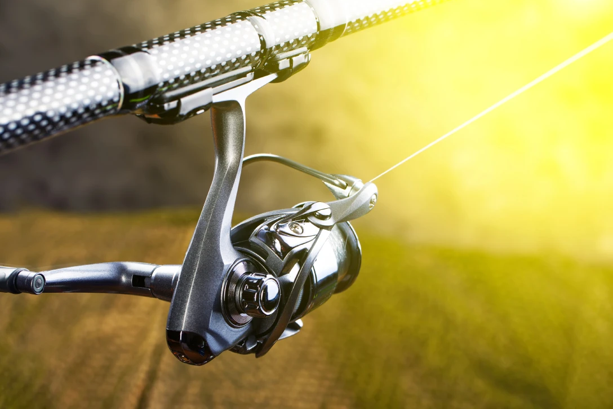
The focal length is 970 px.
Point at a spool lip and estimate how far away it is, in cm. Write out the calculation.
Position in the image: (352, 262)
Edges: (346, 289), (349, 221)
Size in pixels = sqrt((349 - 346)^2 + (289 - 221)^2) = 68 px
Physical size ≈ 2.9 cm
Depth = focal length * physical size / size in pixels = 970 * 2.9 / 68 = 41.4 cm
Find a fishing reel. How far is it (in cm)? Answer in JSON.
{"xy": [227, 260], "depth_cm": 35.2}
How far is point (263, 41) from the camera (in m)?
0.328
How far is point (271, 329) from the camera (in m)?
0.369
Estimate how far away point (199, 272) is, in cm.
34.8
